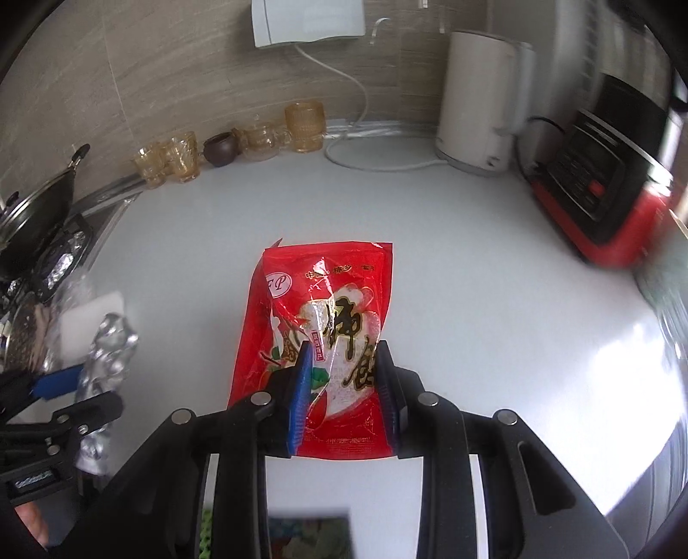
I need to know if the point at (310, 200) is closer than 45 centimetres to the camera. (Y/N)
Y
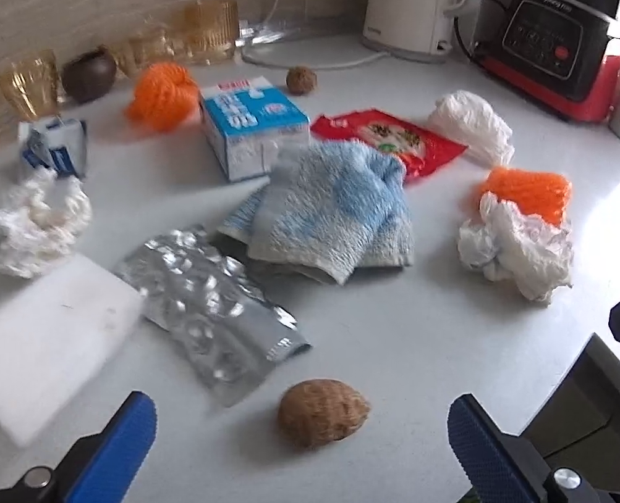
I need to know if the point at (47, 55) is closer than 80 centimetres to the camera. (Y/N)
Y
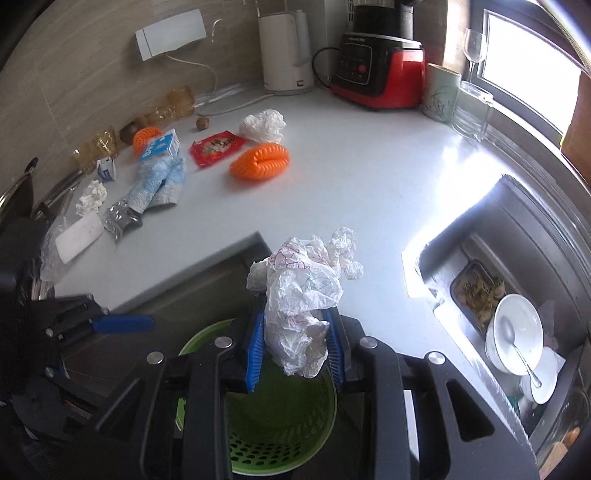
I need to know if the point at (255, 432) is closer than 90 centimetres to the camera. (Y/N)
Y
